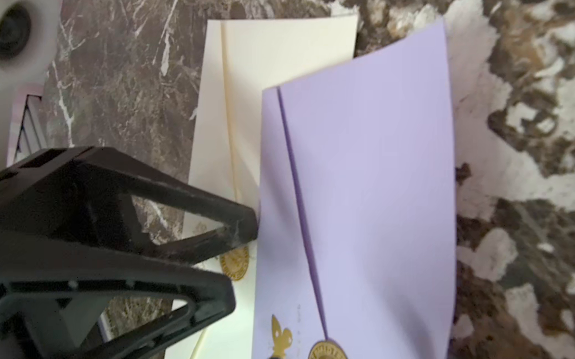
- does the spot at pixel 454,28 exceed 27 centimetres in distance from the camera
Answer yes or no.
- no
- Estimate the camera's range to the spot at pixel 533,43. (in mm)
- 96 millimetres
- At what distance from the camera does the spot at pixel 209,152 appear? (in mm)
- 225 millimetres
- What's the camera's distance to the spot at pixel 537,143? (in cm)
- 9.5 centimetres
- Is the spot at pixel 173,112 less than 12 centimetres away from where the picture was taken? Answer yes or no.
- no
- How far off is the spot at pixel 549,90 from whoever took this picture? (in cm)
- 9.2 centimetres
